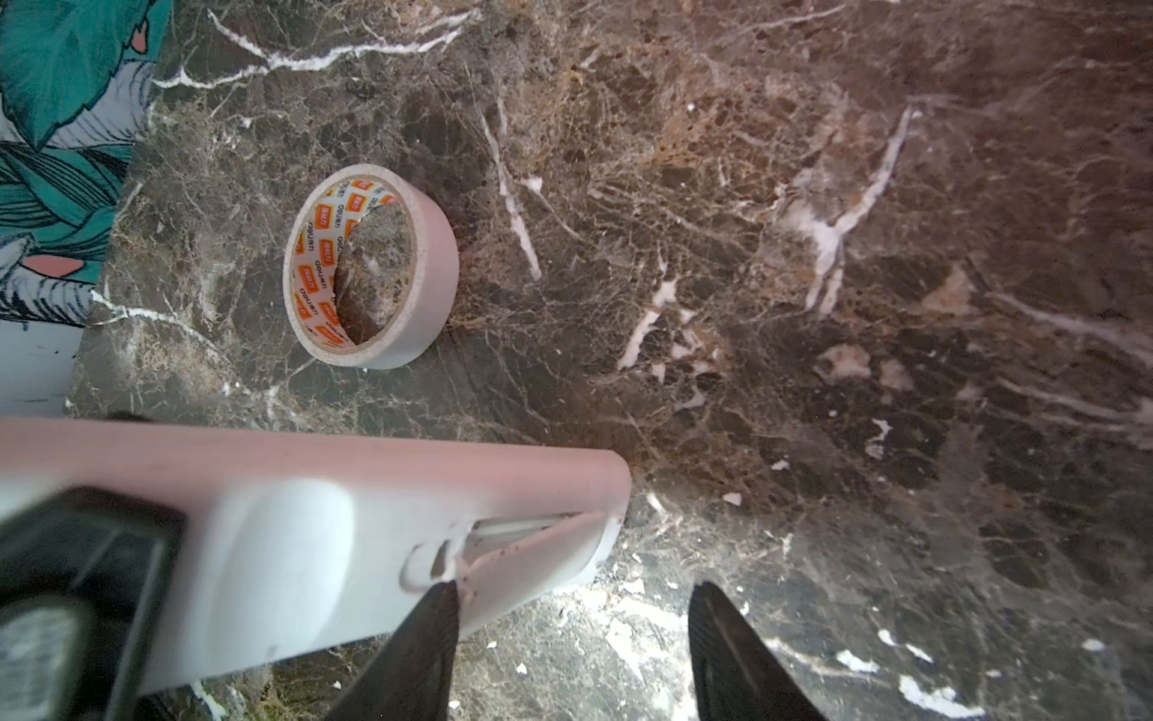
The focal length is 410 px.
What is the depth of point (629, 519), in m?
0.163
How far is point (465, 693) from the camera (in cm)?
18.5
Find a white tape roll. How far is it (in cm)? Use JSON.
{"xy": [358, 188], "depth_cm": 20.2}
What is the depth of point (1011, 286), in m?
0.126
